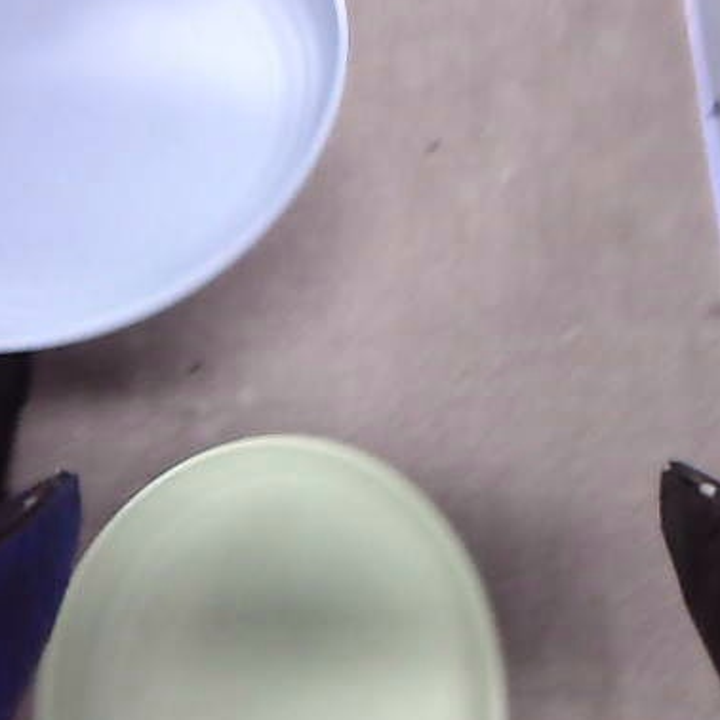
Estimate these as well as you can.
Q: Looking at the image, how far left or right of the fingertips is the pale green plate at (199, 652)?
A: Left by 1.6 cm.
